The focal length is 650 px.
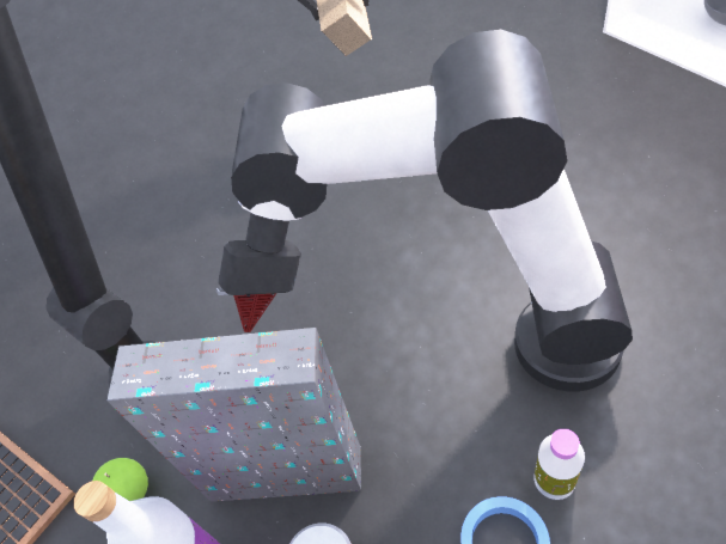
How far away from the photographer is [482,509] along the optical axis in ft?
2.55

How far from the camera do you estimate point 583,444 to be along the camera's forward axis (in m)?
0.83

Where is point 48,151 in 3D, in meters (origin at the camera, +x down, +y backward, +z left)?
(-0.123, -0.665, 0.319)

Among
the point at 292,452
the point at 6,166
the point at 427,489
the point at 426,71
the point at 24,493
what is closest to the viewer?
the point at 6,166

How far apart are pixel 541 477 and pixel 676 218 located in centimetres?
49.7

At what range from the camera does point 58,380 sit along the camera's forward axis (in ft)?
3.28

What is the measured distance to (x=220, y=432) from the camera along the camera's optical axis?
677mm

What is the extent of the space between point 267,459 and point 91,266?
0.31 metres

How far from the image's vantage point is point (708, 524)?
0.76 meters

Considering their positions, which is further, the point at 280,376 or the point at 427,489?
the point at 427,489

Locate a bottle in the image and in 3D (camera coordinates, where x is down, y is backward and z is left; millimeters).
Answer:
(559, 464), at (213, -724, -217)

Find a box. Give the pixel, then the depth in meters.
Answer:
(342, 17), 0.919 meters

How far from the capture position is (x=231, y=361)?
24.36 inches

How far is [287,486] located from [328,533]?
0.13 meters

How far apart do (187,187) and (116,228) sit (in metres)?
0.15

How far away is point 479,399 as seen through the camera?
34.90 inches

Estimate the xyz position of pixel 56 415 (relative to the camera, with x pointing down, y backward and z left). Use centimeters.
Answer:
(21.1, -96.4, 45.1)

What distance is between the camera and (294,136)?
0.70 metres

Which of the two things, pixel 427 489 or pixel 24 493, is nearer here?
pixel 427 489
